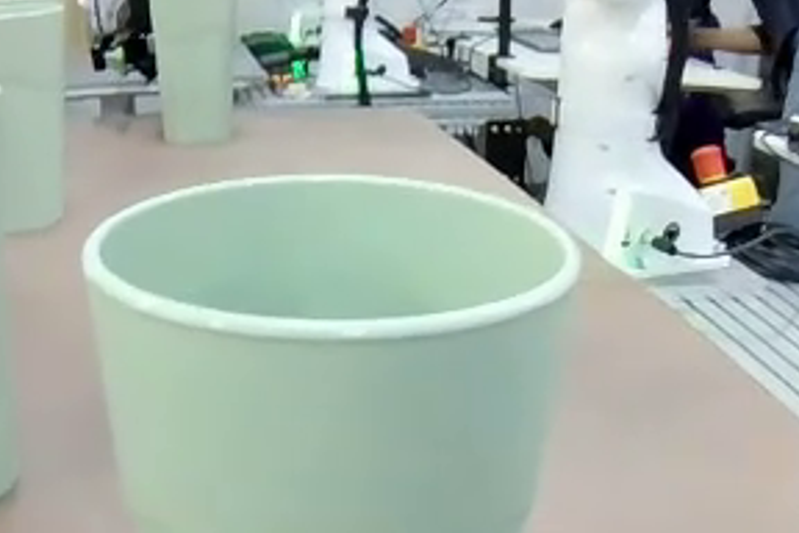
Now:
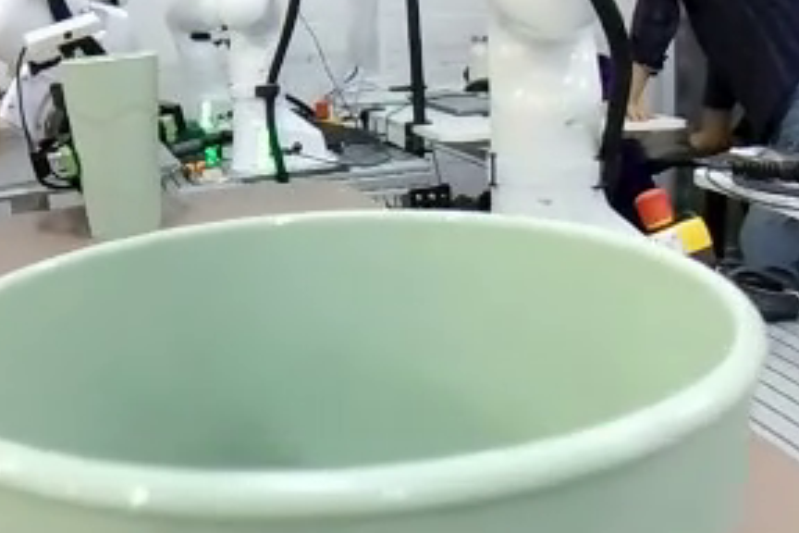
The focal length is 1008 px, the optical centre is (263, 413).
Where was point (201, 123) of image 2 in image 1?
[289, 36]
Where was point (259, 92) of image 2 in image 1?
[349, 13]
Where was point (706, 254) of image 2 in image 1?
[753, 211]
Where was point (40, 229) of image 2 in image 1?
[125, 132]
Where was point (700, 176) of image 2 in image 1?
[758, 138]
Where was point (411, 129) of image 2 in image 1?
[495, 61]
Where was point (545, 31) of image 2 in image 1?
out of view
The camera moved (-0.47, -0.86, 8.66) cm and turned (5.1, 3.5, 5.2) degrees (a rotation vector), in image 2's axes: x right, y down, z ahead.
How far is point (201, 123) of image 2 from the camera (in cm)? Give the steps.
In image 1: (289, 36)
Lens distortion: too large to triangulate
Depth by eye ≈ 282.1 cm
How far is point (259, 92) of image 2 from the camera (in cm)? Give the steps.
In image 1: (349, 13)
Lens distortion: too large to triangulate
Depth by eye ≈ 215.5 cm
